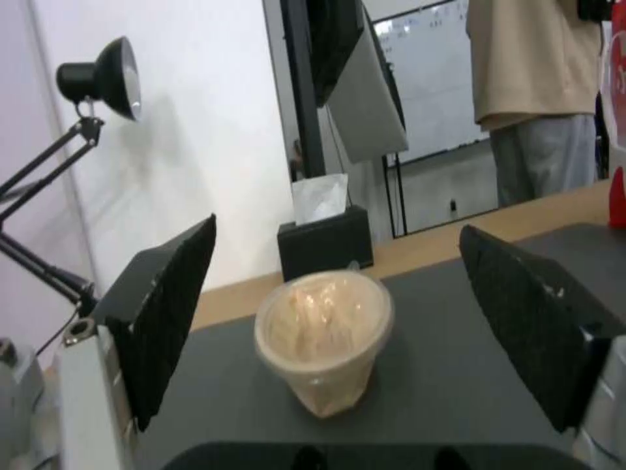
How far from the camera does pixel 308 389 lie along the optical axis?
29.9 centimetres

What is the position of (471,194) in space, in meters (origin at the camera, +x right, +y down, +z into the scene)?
(1.514, -0.315, 2.970)

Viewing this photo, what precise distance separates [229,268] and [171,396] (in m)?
0.428

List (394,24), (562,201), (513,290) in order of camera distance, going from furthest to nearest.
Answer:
1. (394,24)
2. (562,201)
3. (513,290)

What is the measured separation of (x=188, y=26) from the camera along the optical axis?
773 mm

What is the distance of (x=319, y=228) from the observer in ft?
2.227

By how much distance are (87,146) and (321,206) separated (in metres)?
0.496

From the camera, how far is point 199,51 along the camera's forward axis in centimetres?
78.3

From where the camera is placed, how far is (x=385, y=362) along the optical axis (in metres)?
0.389

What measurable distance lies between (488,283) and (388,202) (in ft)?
8.902

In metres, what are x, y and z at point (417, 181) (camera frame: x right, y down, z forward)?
(0.988, -0.407, 2.945)

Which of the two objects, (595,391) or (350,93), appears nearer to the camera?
(595,391)

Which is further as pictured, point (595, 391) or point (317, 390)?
point (317, 390)

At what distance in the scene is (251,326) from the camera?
56.9 centimetres

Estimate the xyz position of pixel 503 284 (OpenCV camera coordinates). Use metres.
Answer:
(0.062, 0.011, 0.101)

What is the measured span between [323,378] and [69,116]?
2.820ft

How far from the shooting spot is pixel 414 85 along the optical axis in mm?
2739

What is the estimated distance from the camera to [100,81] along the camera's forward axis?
24.05 inches

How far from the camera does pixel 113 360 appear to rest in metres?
0.072

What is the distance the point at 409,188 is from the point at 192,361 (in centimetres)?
273.8

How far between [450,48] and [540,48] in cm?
194.5

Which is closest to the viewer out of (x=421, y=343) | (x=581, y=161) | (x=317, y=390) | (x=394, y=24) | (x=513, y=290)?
(x=513, y=290)
